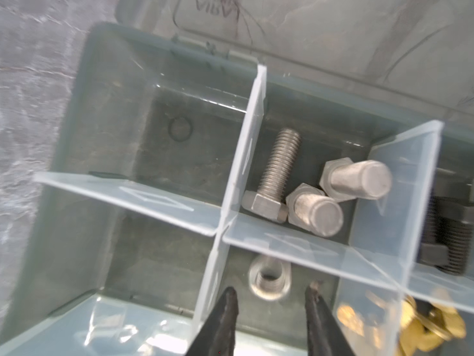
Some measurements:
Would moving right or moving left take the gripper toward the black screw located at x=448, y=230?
Right.
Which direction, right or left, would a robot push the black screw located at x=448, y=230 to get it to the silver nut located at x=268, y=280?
Left.
